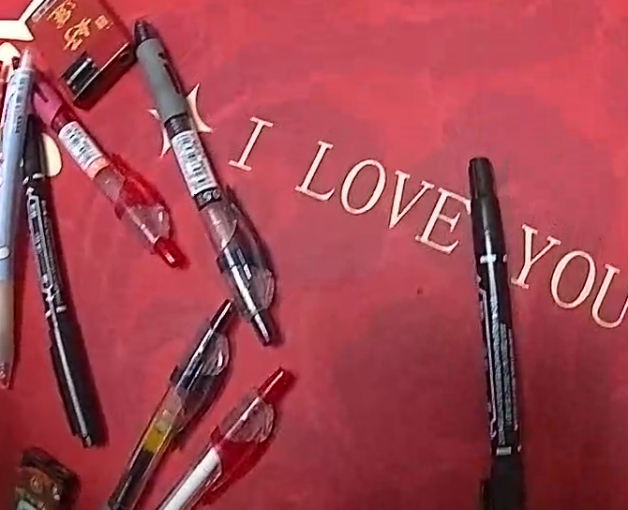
1. Give me the depth of the matte black marker seen at x=497, y=363. Reply in plain English.
The matte black marker seen at x=497, y=363 sits about 16.1 centimeters away.
2. Kindly provide the distance between the matte black marker seen at x=497, y=363 and the fanned plastic pens seen at x=48, y=265. Reply in plain English.
I'd say 16.7 centimeters.
3. Compute the depth of the spot at pixel x=41, y=88 in camera coordinates. Reply in plain English.
Approximately 22.3 centimeters.
4. How far is the spot at pixel x=503, y=463 to the spot at pixel x=593, y=155? Reply in plain English.
My estimate is 10.2 centimeters.
